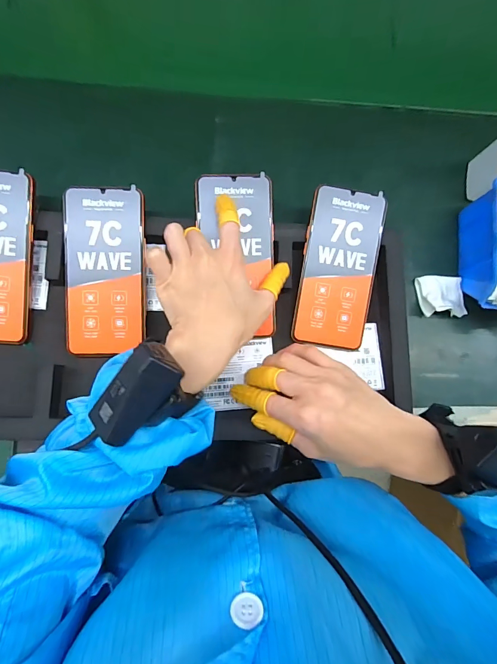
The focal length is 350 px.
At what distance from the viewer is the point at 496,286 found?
34.9 cm

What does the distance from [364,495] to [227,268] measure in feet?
0.74

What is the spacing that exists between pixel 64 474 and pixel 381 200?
370 millimetres

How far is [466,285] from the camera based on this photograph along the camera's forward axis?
1.300 feet

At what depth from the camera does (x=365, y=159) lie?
16.54 inches

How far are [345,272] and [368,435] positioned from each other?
0.17m

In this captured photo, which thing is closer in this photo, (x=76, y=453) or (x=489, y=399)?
(x=76, y=453)

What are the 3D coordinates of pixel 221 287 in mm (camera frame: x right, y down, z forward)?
(-22, -37, 297)

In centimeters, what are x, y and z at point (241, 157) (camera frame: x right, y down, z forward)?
(-0.9, -20.3, 41.1)

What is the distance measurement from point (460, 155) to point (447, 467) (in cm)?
35.2

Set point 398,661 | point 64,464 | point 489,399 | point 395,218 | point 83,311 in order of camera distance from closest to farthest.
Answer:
point 398,661, point 64,464, point 83,311, point 489,399, point 395,218

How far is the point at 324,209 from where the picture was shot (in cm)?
35.9

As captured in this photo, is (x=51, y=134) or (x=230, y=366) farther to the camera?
(x=51, y=134)

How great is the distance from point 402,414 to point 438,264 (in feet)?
0.72

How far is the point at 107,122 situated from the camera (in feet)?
1.43

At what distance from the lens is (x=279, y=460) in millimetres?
415

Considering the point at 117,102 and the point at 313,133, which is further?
the point at 117,102

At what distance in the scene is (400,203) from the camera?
1.403ft

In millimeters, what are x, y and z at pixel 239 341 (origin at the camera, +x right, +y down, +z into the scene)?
(-7, 8, 301)

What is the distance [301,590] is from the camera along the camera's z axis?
0.22 m

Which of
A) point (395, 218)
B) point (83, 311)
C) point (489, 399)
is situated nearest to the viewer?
point (83, 311)

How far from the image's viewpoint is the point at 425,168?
41.8 centimetres

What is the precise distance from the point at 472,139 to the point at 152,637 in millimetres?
534
